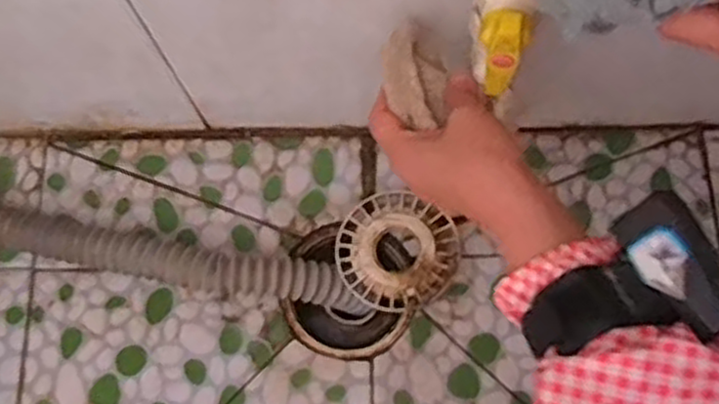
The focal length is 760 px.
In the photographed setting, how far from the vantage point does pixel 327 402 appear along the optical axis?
65.0cm

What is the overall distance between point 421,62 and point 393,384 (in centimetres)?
29.4

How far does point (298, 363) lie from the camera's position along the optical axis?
26.05 inches

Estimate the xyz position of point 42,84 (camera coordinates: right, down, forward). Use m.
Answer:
(-0.267, -0.099, 0.638)

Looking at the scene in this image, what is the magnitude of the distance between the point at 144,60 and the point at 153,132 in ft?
0.482

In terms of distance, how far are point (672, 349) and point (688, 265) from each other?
0.042 m

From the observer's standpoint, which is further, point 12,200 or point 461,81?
point 12,200

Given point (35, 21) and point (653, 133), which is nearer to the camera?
point (35, 21)

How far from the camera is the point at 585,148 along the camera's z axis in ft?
2.297

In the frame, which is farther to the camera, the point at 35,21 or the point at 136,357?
the point at 136,357

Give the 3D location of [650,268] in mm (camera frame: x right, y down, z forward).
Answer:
(140, 32, 365)

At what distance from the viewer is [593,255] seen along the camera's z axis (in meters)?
0.391

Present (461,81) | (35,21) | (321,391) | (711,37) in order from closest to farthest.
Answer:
(711,37), (461,81), (35,21), (321,391)

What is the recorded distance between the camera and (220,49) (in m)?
0.578

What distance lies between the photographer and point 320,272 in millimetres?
666

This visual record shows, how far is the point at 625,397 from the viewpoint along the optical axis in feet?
1.111

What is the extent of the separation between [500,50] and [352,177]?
33.5 cm

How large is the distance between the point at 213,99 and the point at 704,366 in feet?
1.524

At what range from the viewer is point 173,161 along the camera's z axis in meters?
0.723

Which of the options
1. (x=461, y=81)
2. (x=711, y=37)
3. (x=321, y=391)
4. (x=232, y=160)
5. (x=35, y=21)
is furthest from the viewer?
(x=232, y=160)

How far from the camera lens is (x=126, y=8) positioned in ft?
1.703

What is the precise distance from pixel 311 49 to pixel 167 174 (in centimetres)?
21.8

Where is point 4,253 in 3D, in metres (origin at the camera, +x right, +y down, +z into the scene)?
(-0.333, 0.048, 0.710)
